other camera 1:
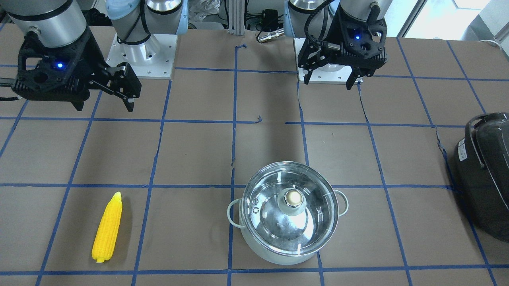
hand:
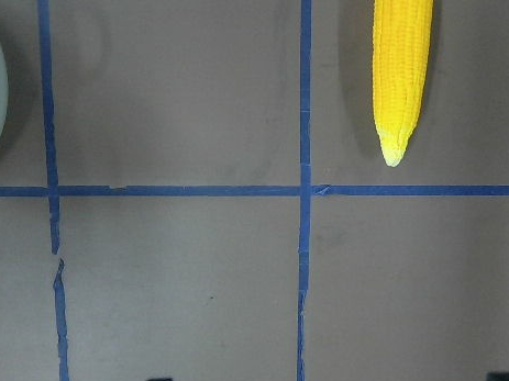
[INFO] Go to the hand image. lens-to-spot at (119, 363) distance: 21.1 inches
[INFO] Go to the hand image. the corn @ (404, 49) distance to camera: 17.2 inches
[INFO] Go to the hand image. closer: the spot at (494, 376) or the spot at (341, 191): the spot at (494, 376)
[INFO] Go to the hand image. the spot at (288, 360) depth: 20.8 inches
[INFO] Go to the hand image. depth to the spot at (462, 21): 18.7 inches
